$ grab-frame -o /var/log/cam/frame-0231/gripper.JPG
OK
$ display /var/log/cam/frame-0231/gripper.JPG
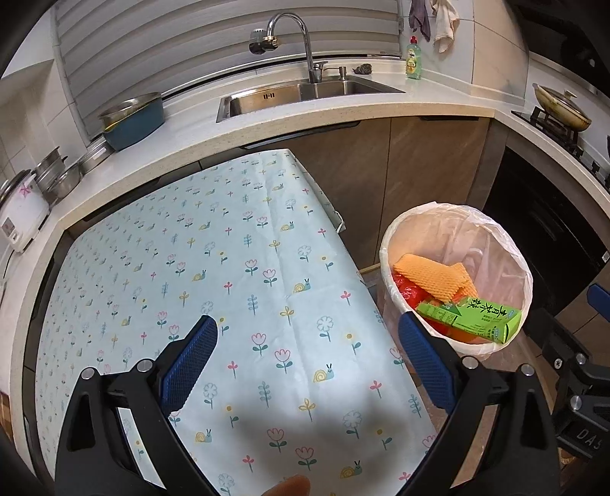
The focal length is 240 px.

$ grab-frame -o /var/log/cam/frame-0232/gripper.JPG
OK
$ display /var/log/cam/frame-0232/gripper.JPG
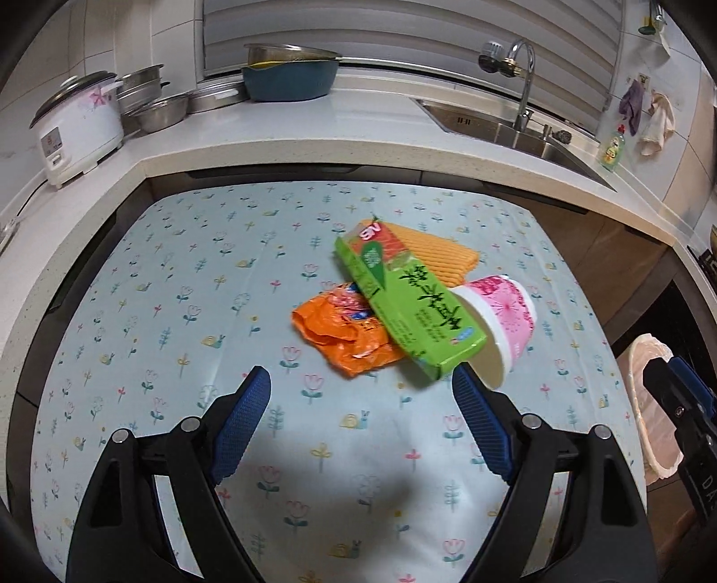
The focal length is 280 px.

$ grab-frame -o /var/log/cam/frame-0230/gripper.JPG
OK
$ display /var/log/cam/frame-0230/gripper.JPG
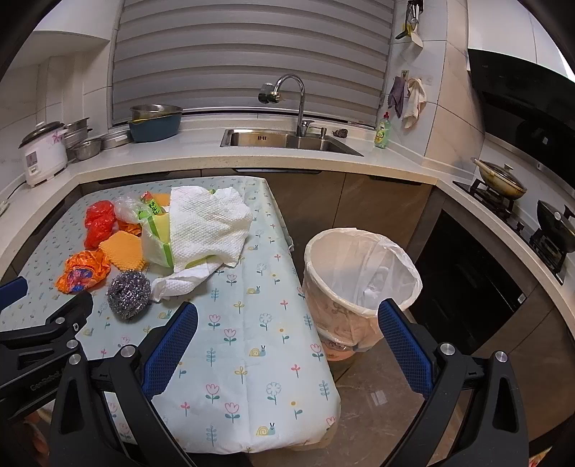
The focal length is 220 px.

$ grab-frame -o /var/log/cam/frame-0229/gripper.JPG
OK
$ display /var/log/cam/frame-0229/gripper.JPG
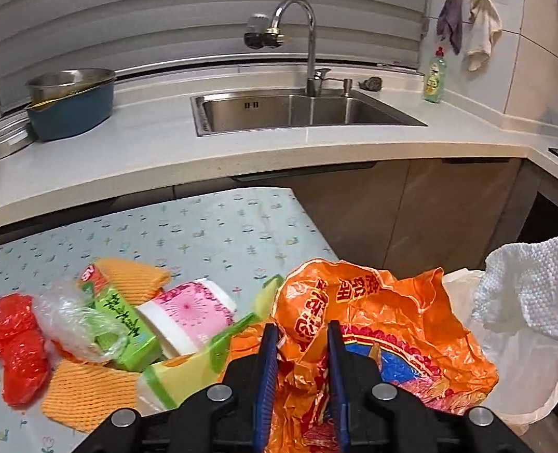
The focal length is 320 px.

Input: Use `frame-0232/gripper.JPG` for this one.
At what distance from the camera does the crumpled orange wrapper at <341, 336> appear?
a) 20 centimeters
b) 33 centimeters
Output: a
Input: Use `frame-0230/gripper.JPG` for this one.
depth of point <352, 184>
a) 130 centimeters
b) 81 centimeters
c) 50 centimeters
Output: b
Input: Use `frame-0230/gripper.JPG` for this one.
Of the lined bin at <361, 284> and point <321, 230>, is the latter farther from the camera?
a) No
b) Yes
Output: b
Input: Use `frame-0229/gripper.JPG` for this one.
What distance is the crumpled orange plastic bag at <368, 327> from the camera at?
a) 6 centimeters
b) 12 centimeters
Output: b
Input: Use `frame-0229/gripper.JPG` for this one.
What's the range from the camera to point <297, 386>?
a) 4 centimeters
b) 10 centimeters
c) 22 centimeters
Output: b
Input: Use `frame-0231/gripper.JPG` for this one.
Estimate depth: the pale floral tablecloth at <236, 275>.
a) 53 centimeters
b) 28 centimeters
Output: b
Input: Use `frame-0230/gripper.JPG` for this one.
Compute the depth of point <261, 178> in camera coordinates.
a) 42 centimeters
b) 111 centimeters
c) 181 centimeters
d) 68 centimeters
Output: d
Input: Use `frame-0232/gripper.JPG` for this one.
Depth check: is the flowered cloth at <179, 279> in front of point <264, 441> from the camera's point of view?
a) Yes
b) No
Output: b
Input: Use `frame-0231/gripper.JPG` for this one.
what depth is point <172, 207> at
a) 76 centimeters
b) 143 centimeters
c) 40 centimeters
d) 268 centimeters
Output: c
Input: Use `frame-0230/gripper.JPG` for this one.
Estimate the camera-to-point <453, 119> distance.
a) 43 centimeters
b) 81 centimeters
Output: b
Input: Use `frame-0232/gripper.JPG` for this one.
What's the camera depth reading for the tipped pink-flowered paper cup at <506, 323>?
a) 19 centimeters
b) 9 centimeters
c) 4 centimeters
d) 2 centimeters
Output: a
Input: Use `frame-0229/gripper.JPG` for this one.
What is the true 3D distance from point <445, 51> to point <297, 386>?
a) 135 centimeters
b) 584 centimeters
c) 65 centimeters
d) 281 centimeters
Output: a
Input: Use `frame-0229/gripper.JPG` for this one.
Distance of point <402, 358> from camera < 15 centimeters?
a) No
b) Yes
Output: b
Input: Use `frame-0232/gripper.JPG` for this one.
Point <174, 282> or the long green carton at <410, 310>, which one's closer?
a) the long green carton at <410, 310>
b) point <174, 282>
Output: a
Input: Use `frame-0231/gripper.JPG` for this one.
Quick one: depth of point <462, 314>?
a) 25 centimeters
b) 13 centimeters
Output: a
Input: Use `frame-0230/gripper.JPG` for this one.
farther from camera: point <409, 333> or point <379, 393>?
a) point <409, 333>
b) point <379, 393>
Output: b
